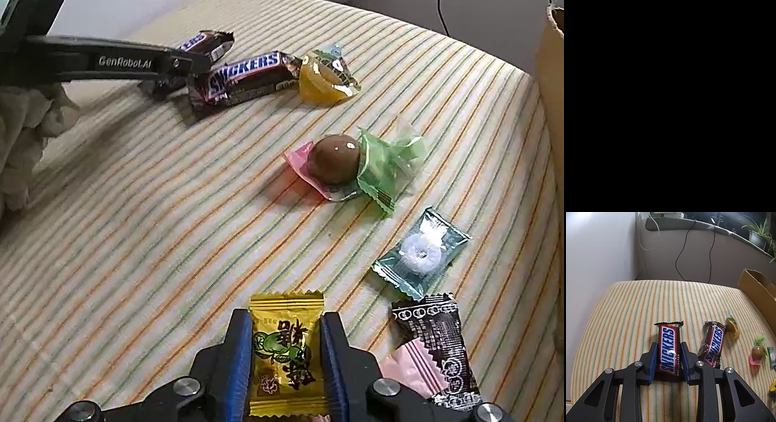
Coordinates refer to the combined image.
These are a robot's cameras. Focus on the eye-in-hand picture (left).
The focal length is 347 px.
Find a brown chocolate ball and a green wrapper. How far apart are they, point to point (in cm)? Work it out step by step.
Brown chocolate ball: pixel (336, 157), depth ~ 15.9 cm
Green wrapper: pixel (386, 166), depth ~ 15.6 cm
Gap in the image plane ~ 2.4 cm
Depth gap = 15.9 - 15.6 = 0.3 cm
Total distance = sqrt(gap in the image plane**2 + depth gap**2) = sqrt(2.4**2 + 0.3**2) = 2.4 cm
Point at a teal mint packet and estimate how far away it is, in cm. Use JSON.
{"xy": [423, 252], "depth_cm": 13.7}
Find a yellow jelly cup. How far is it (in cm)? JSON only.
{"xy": [325, 76], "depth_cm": 19.5}
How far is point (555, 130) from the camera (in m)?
0.157
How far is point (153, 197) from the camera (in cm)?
17.5
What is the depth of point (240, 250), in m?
0.152
